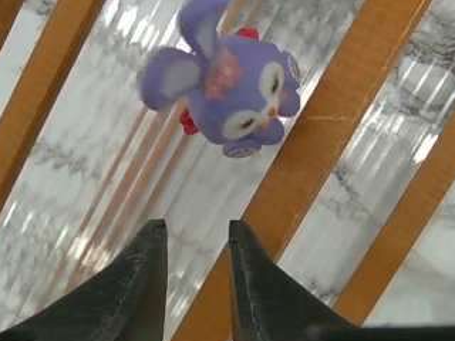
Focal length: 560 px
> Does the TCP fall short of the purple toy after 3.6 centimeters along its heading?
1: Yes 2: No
1: Yes
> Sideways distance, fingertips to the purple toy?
Right: 1.2 centimeters
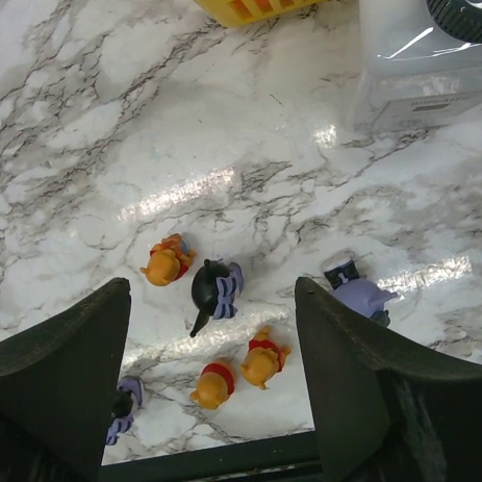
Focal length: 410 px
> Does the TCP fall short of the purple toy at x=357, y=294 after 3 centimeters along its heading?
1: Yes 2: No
1: Yes
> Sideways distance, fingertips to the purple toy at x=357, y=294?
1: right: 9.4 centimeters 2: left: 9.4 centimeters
1: right: 9.4 centimeters
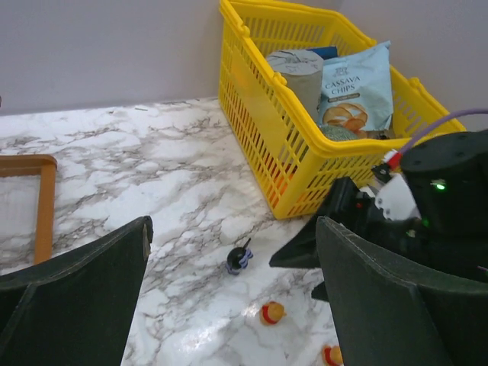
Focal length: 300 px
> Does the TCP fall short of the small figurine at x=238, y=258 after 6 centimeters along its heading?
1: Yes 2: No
1: Yes
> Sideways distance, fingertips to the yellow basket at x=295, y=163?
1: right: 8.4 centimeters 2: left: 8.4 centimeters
1: right: 8.4 centimeters
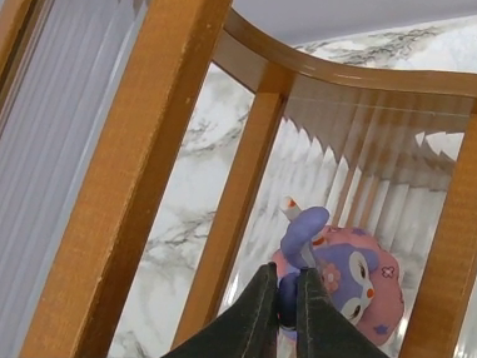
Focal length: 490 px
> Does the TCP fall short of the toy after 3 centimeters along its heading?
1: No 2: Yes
1: No
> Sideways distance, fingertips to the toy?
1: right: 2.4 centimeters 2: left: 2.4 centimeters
1: right: 2.4 centimeters
